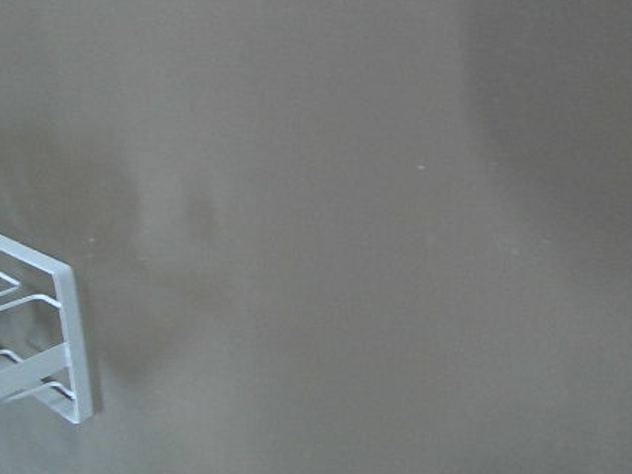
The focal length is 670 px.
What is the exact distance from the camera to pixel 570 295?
0.834ft

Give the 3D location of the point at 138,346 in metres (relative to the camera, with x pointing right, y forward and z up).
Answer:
(-0.120, 0.458, -0.074)

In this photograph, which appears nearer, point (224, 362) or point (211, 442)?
point (224, 362)

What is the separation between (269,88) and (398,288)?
11.1 cm

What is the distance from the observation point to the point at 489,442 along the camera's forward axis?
0.300m

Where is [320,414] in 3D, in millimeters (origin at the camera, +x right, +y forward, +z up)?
(2, 365, -97)

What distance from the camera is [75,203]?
451mm

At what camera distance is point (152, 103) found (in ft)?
1.219

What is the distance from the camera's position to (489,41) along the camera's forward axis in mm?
244

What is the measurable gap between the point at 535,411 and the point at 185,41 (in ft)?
0.796

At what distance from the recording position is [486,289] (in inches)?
10.88

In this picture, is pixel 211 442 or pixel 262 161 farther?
pixel 211 442

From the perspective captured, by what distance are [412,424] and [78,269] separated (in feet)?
0.885

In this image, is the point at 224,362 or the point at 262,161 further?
the point at 224,362

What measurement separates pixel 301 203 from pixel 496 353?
0.116 meters

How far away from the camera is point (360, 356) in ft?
1.094

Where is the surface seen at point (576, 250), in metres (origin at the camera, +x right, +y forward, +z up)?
(0.098, 0.247, -0.005)

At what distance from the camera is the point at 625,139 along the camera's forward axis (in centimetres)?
22.5

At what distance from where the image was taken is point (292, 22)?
29.7cm

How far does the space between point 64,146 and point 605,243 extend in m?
0.338

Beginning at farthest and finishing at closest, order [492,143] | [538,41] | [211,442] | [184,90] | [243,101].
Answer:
[211,442], [184,90], [243,101], [492,143], [538,41]

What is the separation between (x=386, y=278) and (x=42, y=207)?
0.286m

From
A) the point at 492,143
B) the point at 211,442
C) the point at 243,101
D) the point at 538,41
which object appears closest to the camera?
the point at 538,41
